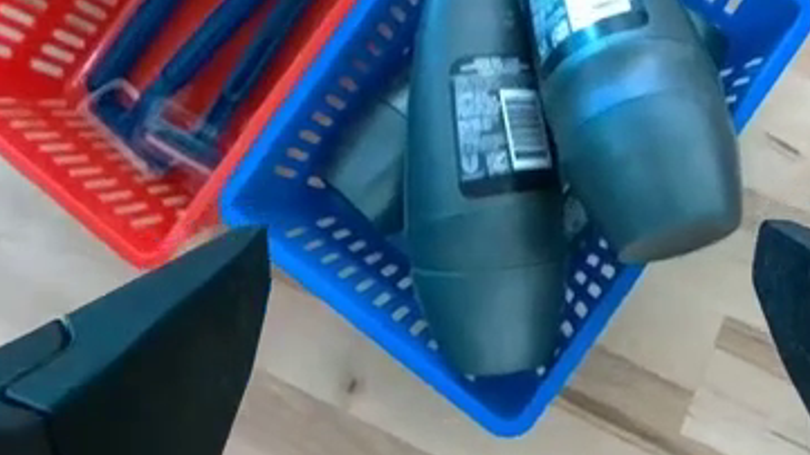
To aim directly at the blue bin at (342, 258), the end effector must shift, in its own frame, down.
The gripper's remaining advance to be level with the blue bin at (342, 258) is 11.2cm.
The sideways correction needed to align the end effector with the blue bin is 5.0cm to the left.
